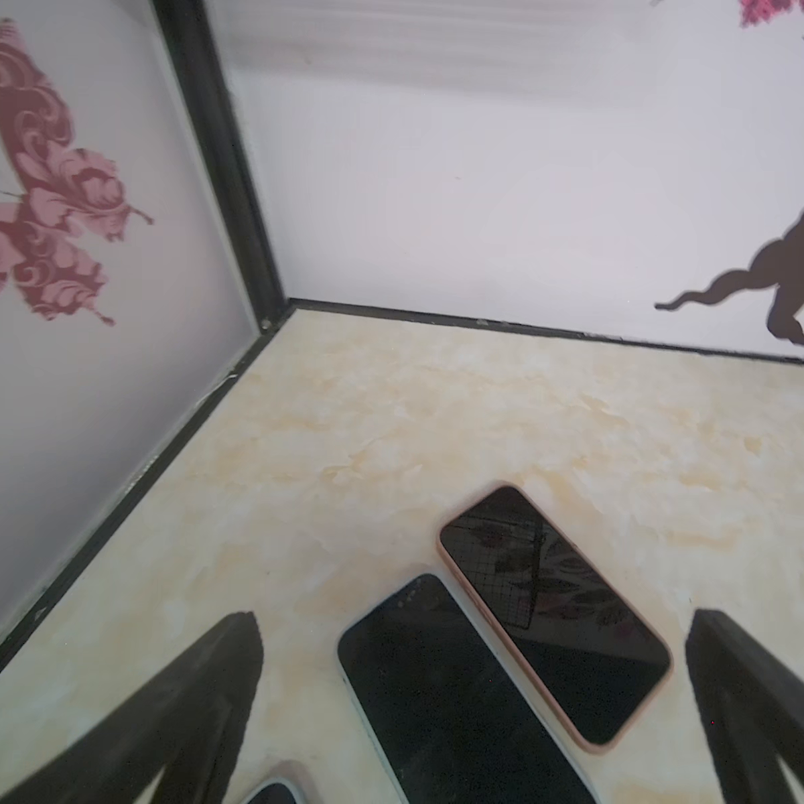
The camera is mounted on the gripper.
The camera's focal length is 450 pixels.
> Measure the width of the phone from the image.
About 6.8 centimetres.
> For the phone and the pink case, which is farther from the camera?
The phone.
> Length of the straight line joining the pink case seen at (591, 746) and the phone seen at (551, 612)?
About 6.3 centimetres.
